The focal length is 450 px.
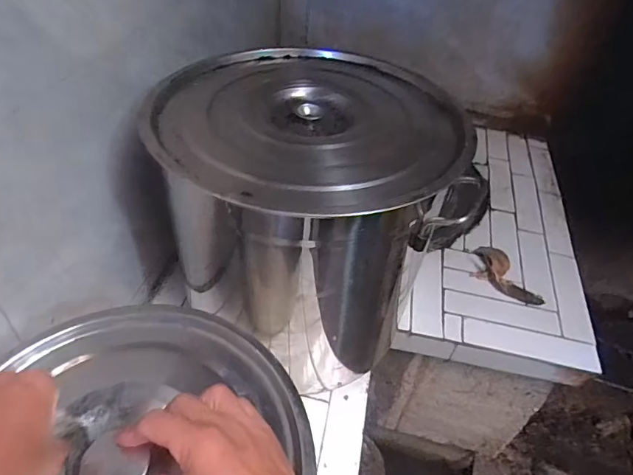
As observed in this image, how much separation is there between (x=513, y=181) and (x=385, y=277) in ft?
2.525

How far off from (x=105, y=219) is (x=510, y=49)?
3.888 ft

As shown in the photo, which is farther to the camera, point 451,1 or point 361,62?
point 451,1

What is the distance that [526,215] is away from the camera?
1155 millimetres

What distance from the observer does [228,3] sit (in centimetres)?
98.0

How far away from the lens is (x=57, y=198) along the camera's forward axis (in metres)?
0.538

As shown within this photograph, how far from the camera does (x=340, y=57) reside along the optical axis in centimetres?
72.8

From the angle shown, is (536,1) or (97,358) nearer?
(97,358)

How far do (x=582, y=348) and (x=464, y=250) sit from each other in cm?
29.5

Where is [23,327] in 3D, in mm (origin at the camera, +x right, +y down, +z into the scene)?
(-345, 105, 523)

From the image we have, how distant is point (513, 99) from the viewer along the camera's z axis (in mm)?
1386

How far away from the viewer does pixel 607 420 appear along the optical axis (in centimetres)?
144.4

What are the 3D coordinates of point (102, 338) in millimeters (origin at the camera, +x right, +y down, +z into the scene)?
(-211, 100, 442)

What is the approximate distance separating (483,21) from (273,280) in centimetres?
107.9

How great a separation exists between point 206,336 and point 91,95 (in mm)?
344

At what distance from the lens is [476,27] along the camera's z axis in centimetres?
130.2

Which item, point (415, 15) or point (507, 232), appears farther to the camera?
point (415, 15)

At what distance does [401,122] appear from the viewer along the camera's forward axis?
58.6 cm

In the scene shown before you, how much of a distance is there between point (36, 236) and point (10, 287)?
0.204ft

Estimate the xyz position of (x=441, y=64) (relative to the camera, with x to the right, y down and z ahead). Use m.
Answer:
(0.375, -0.522, 1.388)

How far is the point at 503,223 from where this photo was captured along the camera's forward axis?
1126mm

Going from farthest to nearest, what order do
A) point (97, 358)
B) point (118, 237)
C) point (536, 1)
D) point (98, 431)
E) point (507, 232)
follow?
point (536, 1) > point (507, 232) > point (118, 237) > point (97, 358) > point (98, 431)

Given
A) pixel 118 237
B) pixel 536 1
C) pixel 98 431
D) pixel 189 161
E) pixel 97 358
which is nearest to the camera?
pixel 98 431
